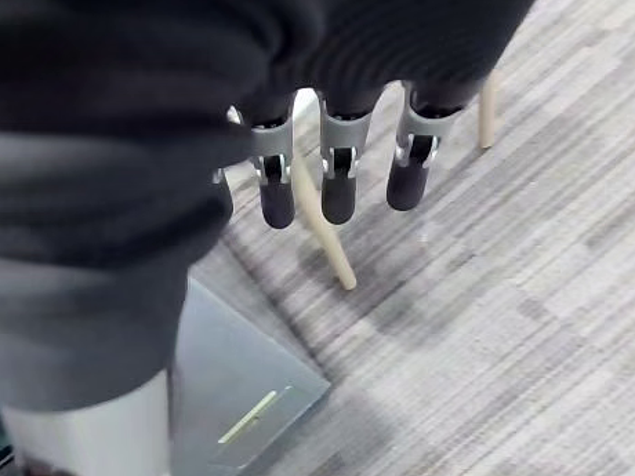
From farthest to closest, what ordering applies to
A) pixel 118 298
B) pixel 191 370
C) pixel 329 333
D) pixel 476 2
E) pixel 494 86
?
pixel 494 86
pixel 329 333
pixel 191 370
pixel 476 2
pixel 118 298

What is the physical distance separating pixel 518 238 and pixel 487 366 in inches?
7.60

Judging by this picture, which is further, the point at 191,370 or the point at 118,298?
the point at 191,370

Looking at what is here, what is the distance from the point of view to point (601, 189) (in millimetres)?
665

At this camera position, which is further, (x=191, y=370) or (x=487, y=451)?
(x=487, y=451)

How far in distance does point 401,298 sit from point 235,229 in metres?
0.338

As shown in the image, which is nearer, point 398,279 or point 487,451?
point 487,451

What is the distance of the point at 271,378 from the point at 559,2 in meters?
0.841

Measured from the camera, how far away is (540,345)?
0.584 meters

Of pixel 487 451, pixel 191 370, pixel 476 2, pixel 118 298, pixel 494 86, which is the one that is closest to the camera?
pixel 118 298

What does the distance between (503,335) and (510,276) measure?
0.087 metres

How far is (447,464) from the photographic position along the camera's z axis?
53.6 centimetres

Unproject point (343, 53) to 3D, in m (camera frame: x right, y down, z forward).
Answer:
(0.004, -0.034, 0.087)

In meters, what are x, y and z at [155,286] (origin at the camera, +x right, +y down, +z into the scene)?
(-0.024, 0.007, 0.062)

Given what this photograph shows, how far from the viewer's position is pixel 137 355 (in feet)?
0.206

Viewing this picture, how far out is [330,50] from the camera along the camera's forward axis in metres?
0.085

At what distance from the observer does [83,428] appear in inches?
2.37

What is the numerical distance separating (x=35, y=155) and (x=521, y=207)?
0.712 meters

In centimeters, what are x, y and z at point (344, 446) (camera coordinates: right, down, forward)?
(3.7, 28.2, 56.8)

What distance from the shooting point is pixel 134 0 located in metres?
0.048

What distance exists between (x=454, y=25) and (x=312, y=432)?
590mm

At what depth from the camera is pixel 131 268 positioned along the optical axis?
5.8 cm

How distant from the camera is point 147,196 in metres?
0.056
